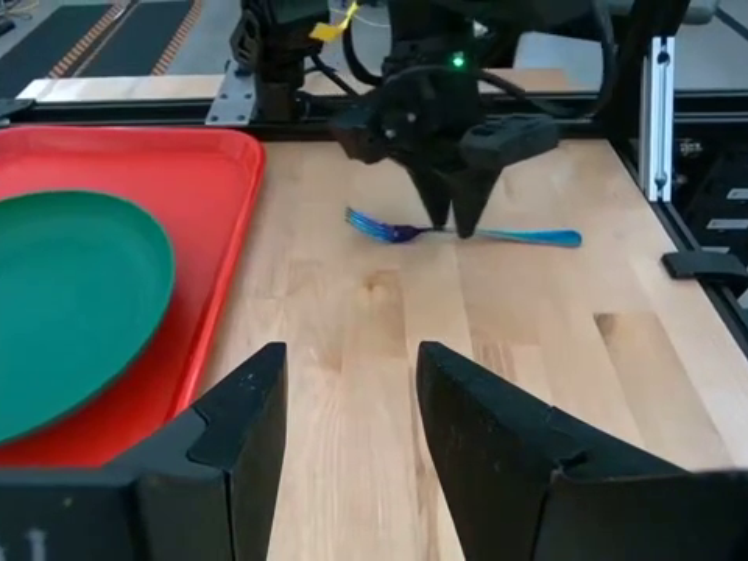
If a robot mixed up left and right and fetched what it thought was the right one of the fork seen at (385, 232) and the blue handle seen at (566, 239) in this image, which would it bring, the blue handle seen at (566, 239) or the fork seen at (385, 232)?
Answer:
the fork
Would it be wrong to deny that the fork seen at (385, 232) is to the left of the blue handle seen at (566, 239), from the camera's perspective?
Answer:
yes
